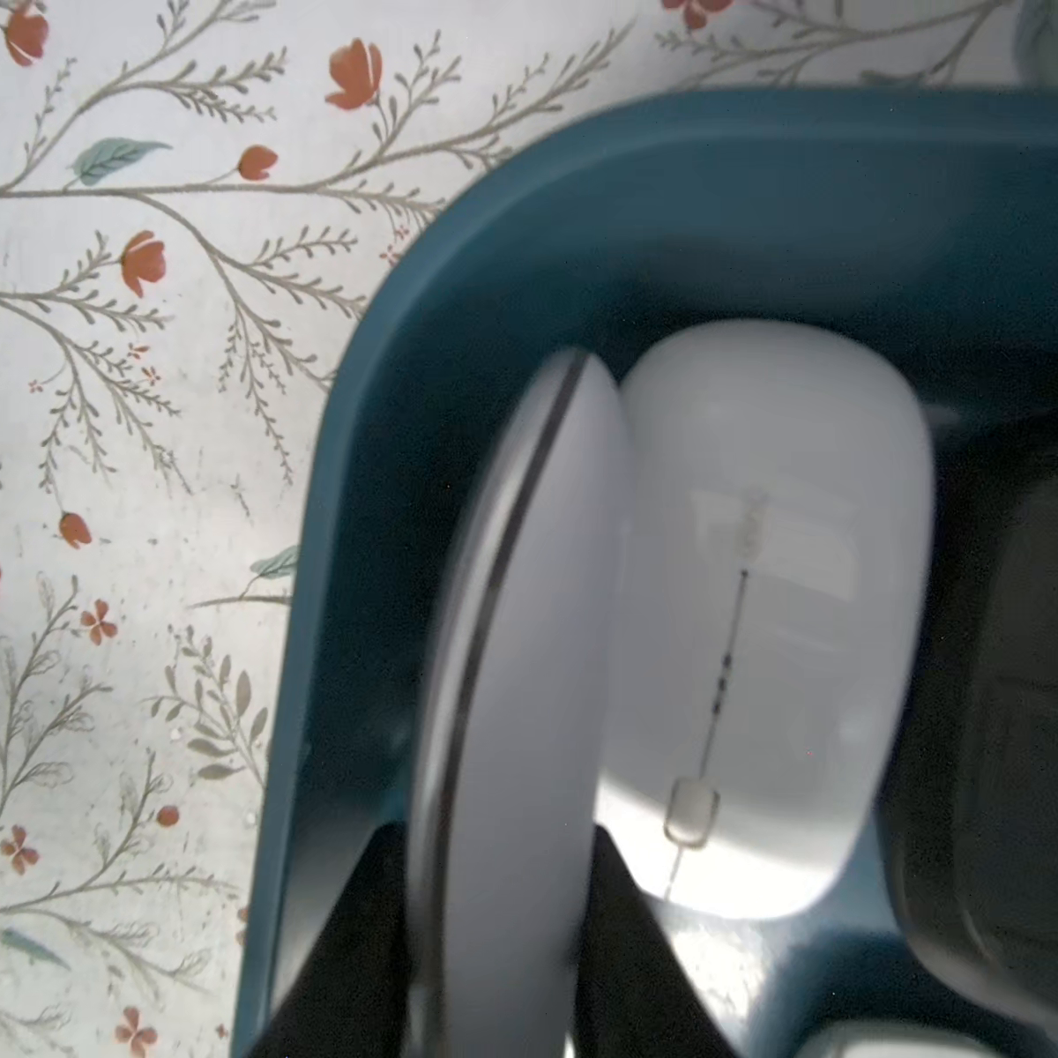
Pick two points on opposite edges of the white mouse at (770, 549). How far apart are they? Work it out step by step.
Physical size ≈ 10.2 cm
Edge pixels: (748, 918), (785, 324)
Size in pixels = √((785 - 748)² + (918 - 324)²) = 595 px
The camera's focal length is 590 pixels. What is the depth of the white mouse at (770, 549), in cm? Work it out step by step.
Depth = focal length × physical size / size in pixels = 590 × 10.2 / 595 = 10.1 cm
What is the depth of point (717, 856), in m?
0.107
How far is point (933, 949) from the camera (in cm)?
9.6
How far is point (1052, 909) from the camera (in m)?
0.089
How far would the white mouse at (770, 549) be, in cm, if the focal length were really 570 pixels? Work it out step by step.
Depth = focal length × physical size / size in pixels = 570 × 10.2 / 595 = 9.8 cm
